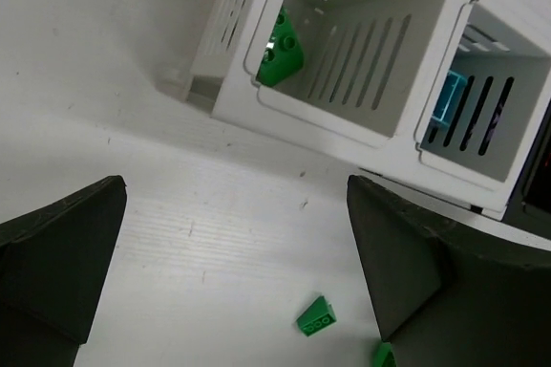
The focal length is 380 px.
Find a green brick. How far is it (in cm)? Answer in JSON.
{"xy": [318, 316], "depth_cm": 32.8}
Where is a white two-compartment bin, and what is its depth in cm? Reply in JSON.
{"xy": [389, 12], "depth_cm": 19.7}
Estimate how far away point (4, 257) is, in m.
0.079
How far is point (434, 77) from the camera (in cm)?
17.3
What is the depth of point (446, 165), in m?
0.187
